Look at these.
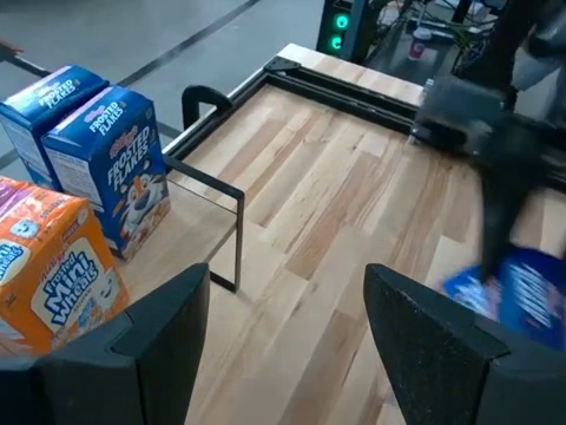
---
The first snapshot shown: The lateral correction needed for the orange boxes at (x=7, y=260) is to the left.
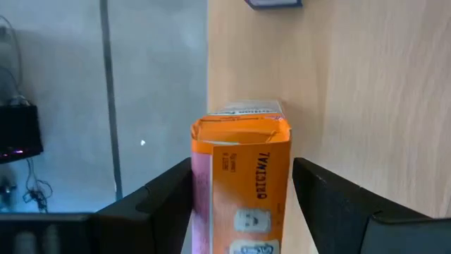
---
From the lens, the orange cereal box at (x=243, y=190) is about 0.08 meters away.
